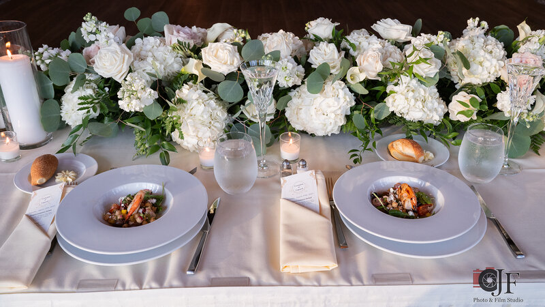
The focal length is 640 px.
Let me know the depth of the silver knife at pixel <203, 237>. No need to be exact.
Close to 1.2 m.
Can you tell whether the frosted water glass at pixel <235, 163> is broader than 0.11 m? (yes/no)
No
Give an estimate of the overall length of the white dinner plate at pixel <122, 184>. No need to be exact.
I'd say 0.3 m.
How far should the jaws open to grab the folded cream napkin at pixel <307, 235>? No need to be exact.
Just about 0.1 m.
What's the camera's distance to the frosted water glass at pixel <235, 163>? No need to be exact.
Estimated at 1.2 m.
